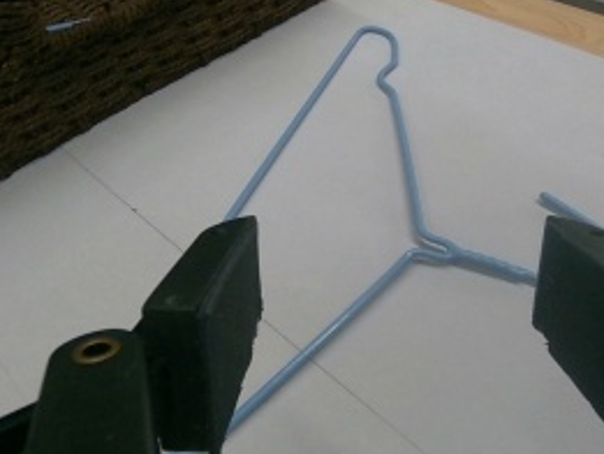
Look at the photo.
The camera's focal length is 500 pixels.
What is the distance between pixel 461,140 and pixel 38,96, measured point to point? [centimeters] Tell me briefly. Best guess: 25.2 cm.
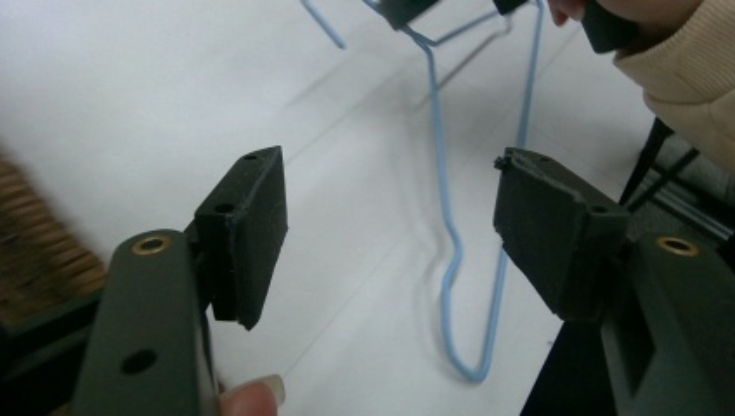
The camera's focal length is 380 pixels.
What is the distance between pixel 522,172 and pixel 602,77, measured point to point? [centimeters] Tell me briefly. Best guess: 33.1 cm.
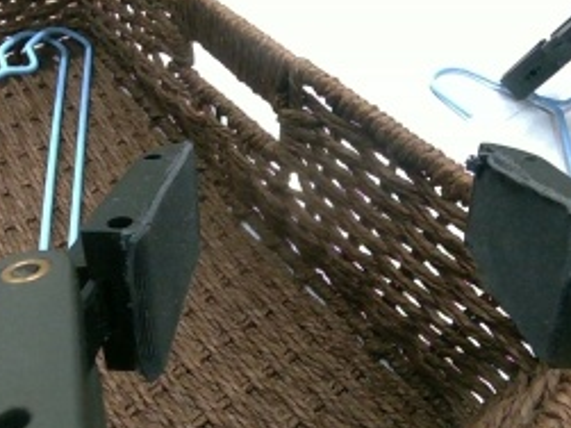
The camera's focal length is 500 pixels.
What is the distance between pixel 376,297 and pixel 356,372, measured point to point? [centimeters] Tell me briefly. Best guess: 4.1 cm.
